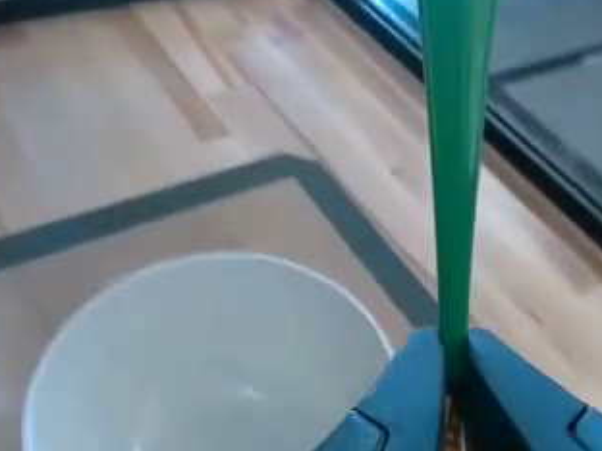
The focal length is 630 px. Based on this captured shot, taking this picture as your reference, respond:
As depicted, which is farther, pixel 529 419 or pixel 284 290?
pixel 284 290

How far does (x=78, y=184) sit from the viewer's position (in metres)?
0.446

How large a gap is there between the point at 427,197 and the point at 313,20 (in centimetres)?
25.0

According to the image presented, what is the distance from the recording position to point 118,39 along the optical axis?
0.566 metres

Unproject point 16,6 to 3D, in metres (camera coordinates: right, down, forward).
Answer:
(-0.229, -0.179, 0.564)

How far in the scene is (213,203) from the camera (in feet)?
1.444

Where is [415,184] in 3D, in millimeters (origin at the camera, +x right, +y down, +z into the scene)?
(88, -31, 467)

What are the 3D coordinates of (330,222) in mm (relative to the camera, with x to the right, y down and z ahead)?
(22, -2, 434)

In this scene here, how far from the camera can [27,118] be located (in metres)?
0.489

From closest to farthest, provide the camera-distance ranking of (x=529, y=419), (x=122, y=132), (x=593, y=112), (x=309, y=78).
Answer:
(x=529, y=419), (x=122, y=132), (x=309, y=78), (x=593, y=112)

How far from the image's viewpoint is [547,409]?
6.9cm

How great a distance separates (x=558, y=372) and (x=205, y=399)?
206mm

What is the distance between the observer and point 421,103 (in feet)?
1.764

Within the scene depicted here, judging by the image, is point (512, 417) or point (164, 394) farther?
point (164, 394)

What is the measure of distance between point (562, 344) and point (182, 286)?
9.19 inches

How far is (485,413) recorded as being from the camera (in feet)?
0.261

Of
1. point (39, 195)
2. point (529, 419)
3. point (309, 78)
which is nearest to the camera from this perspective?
point (529, 419)

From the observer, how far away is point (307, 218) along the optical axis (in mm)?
436

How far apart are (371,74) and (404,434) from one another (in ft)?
1.713

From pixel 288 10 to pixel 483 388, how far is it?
0.591 meters

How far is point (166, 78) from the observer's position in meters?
0.535

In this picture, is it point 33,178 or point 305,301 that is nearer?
point 305,301

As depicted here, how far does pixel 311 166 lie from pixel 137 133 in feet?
0.421
